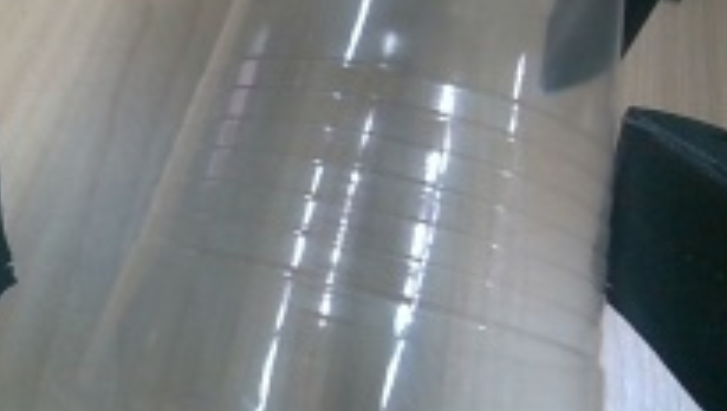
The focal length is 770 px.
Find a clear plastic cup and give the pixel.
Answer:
(420,178)

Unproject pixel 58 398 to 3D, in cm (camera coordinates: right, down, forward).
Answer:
(-7.0, 4.5, 17.4)

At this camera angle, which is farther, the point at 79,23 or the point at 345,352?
the point at 79,23

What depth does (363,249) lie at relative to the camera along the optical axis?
0.089 metres

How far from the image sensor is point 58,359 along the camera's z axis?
0.178 metres

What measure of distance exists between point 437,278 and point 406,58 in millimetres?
25

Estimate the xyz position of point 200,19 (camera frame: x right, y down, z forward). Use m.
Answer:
(-0.051, -0.058, 0.232)

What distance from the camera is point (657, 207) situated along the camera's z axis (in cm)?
9.4

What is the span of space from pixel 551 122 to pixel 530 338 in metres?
0.028

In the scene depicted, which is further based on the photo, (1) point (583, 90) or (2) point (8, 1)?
(2) point (8, 1)

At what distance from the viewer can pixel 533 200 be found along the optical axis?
0.100m

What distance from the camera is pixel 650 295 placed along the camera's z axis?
0.098 meters

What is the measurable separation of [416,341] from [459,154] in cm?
2.3

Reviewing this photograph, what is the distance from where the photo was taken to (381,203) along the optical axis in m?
0.091

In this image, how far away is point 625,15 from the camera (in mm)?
121

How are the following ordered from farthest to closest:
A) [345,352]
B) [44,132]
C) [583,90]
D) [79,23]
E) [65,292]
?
[79,23] → [44,132] → [65,292] → [583,90] → [345,352]

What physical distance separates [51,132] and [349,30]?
14.6 cm

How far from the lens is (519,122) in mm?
100
